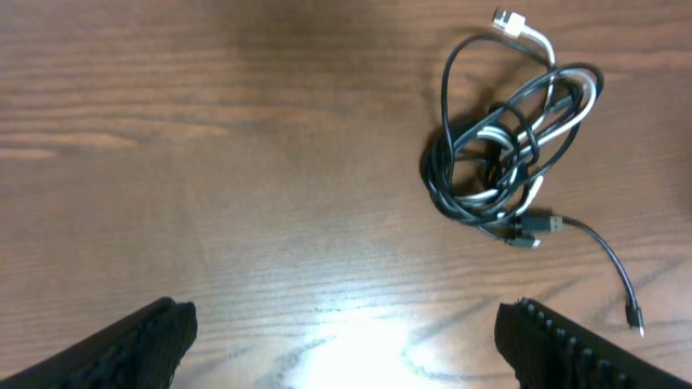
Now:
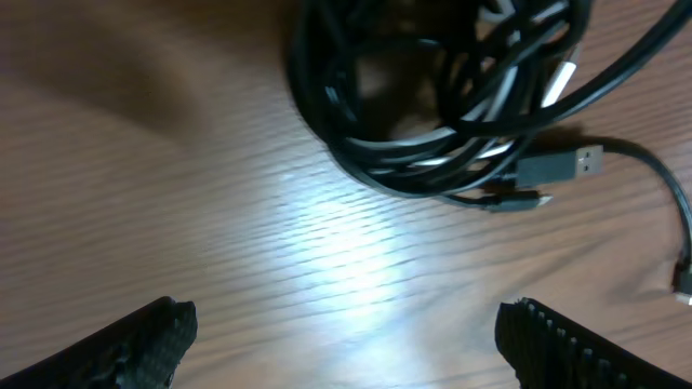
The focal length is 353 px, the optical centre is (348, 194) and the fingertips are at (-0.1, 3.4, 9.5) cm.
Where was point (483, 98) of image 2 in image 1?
[505, 179]
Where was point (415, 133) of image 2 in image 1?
[476, 193]
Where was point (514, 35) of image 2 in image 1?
[514, 156]
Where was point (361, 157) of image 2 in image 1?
[451, 201]
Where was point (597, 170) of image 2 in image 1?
[562, 229]
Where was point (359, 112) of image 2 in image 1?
[449, 186]
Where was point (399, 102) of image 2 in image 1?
[465, 187]
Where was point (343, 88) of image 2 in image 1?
[447, 174]
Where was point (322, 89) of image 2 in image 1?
[441, 172]
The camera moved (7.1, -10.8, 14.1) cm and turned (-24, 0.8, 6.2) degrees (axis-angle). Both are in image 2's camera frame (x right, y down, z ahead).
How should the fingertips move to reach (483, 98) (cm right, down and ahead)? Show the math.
Match in image 1: (505, 179)
Lens distortion: small
With the camera's turn undone = (505, 179) rotated by (24, -0.8, -6.2) degrees = (507, 0)
Parallax in y = 0 - 98 = -98 px
Pixels from centre = 0 - 194 = -194 px
Depth = (focal length * move down - pixels from centre * move ahead) / parallax = (353 * (-10.8) - (-194) * 14.1) / (-98) = (-3812.4 - (-2735.4)) / (-98) = -1077 / (-98) = 11.0 cm
Right of the camera = (x - centre x) * depth / focal length = (483 - 348) * 11.0 / 353 = 4.2 cm
Down from the camera = (y - centre y) * depth / focal length = (98 - 194) * 11.0 / 353 = -3.0 cm
Offset = (right, down, depth) - fingertips = (4.2, -3.0, 11.0) - (-0.1, 3.4, 9.5) = (4.3, -6.4, 1.5) cm
Between the fingers? no
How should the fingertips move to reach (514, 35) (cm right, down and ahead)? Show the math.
Match in image 1: (514, 156)
Lens distortion: small
With the camera's turn undone = (514, 156) rotated by (24, -0.8, -6.2) degrees = (520, -32)
Parallax in y = -32 - 35 = -67 px
Pixels from centre = -32 - 194 = -226 px
Depth = (focal length * move down - pixels from centre * move ahead) / parallax = (353 * (-10.8) - (-226) * 14.1) / (-67) = (-3812.4 - (-3186.6)) / (-67) = -625.8 / (-67) = 9.3 cm
Right of the camera = (x - centre x) * depth / focal length = (514 - 348) * 9.3 / 353 = 4.4 cm
Down from the camera = (y - centre y) * depth / focal length = (35 - 194) * 9.3 / 353 = -4.2 cm
Offset = (right, down, depth) - fingertips = (4.4, -4.2, 9.3) - (-0.1, 3.4, 9.5) = (4.5, -7.6, -0.2) cm
Between the fingers? no
